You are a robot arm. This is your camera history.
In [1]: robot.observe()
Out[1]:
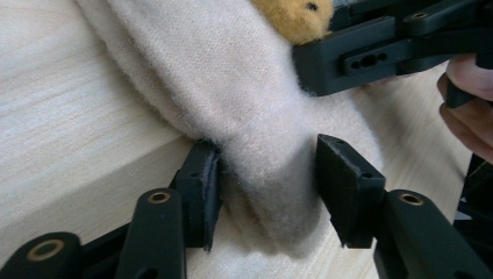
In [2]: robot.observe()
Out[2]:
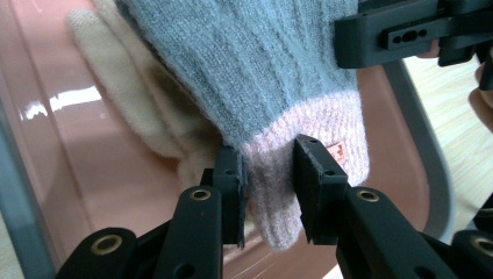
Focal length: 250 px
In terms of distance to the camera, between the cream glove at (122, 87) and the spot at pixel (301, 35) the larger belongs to the cream glove at (122, 87).
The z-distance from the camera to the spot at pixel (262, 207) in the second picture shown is 95 mm.
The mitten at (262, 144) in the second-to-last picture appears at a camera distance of 99 mm.
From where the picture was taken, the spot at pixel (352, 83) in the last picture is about 118 mm away.
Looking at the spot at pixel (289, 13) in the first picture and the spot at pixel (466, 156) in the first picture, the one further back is the spot at pixel (466, 156) in the first picture.
